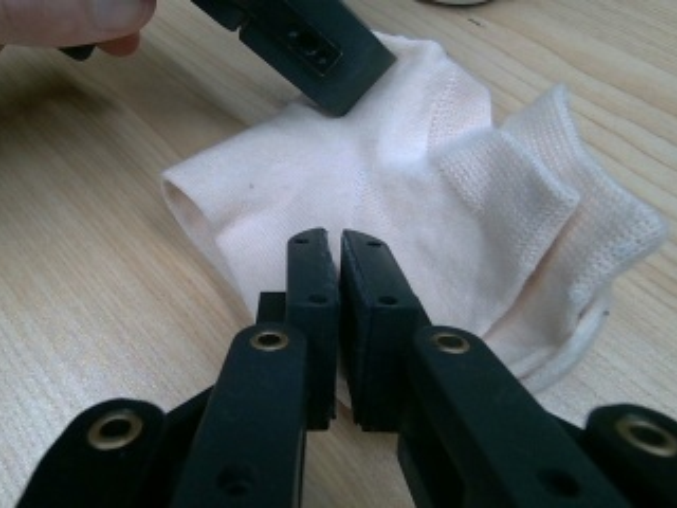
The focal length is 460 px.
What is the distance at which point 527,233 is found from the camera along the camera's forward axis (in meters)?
0.085

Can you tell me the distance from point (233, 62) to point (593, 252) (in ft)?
0.440

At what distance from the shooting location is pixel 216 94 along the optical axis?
0.506 feet

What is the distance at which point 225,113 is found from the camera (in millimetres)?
150

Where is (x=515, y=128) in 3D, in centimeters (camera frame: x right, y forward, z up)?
(3.8, 10.4, 2.7)

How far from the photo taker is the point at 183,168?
0.110 metres

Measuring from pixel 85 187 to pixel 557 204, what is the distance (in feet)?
0.411

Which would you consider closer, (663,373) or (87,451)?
(87,451)

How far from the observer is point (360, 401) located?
76 millimetres

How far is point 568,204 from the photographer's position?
8.1 centimetres

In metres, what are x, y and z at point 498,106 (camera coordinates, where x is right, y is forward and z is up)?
(0.052, 0.156, 0.048)

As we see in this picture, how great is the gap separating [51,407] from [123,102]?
10.1cm

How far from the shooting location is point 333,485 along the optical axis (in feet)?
0.324

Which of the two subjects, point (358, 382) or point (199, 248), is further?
point (199, 248)

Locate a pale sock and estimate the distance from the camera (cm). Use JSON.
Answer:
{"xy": [398, 200], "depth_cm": 10.6}

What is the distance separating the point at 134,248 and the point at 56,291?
23mm

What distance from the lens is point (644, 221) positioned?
0.249 ft
